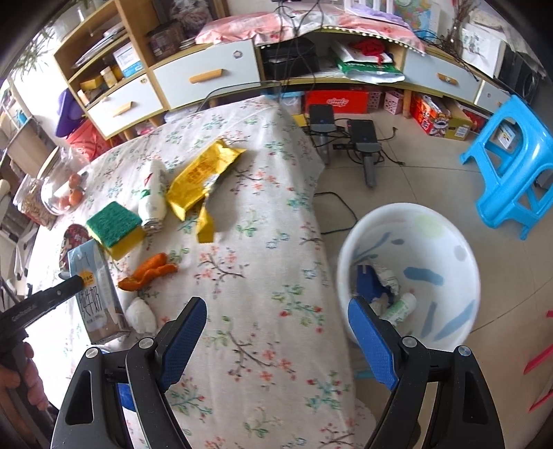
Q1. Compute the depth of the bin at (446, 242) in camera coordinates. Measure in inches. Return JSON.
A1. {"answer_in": 8.6}

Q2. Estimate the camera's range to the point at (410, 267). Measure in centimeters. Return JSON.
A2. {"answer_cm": 31.8}

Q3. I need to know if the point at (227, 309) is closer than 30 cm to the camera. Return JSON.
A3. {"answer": true}

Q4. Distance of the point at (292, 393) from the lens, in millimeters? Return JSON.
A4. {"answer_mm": 151}

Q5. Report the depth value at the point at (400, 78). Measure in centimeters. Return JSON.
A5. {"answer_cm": 51.6}

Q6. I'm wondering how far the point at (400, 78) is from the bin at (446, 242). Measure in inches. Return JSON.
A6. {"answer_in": 28.3}

